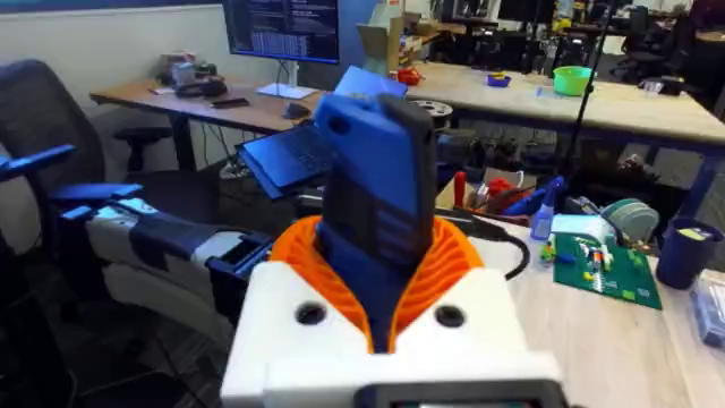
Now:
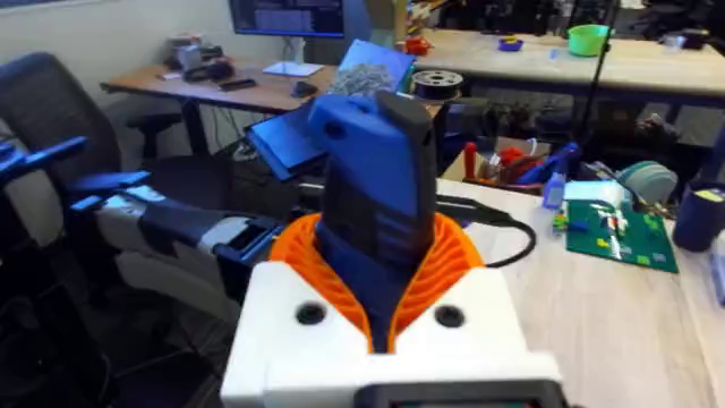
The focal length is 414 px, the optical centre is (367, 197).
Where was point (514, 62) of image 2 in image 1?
[502, 97]
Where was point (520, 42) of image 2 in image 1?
[508, 79]
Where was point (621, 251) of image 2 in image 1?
[607, 284]
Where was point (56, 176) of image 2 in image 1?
[38, 184]
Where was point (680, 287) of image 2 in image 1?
[664, 323]
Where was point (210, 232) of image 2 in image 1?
[203, 246]
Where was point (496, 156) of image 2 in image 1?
[484, 187]
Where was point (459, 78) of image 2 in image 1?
[448, 109]
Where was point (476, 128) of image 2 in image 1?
[463, 159]
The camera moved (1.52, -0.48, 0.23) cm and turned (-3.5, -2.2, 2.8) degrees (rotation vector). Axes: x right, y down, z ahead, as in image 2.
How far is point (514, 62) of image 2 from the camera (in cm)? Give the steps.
Match in image 1: (502, 97)
Lens distortion: small
Corrected for the turn = (502, 97) rotated by (3.5, 2.2, -2.8) degrees = (517, 61)
Shift in x = 517 − 514 = 3 px, too small to triangulate
Depth by eye ≈ 239.0 cm
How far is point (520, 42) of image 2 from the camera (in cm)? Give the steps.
Match in image 1: (508, 79)
Lens distortion: small
Corrected for the turn = (508, 79) rotated by (3.5, 2.2, -2.8) degrees = (522, 42)
Shift in x = 522 − 520 = 2 px, too small to triangulate
Depth by eye ≈ 265.3 cm
